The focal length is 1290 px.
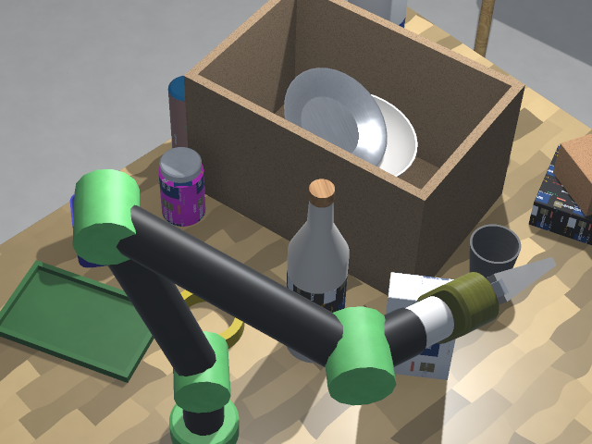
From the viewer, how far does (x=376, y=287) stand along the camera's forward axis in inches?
70.15

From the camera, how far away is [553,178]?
186.1 centimetres

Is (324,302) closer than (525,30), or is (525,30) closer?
(324,302)

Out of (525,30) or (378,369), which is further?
(525,30)

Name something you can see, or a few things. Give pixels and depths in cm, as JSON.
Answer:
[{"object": "plate", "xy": [338, 112], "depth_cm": 183.8}, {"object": "cup", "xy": [493, 250], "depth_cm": 177.7}]

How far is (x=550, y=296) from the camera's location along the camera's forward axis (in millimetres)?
1785

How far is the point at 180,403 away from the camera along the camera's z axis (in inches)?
59.43

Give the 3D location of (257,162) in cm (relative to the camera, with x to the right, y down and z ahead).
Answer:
(-5.2, -8.1, 176.3)

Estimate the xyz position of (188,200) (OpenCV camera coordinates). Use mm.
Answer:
(-151, -30, 1804)

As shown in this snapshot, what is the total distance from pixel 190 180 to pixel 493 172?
1.392 ft

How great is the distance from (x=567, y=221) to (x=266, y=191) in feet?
1.408

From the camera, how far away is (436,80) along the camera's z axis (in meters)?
1.820

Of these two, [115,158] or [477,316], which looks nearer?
[477,316]

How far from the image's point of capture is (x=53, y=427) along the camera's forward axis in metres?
1.630

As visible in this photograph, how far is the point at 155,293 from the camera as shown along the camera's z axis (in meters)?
1.369

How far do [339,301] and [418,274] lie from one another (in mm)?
158

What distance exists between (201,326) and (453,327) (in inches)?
20.26

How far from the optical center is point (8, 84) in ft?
9.655
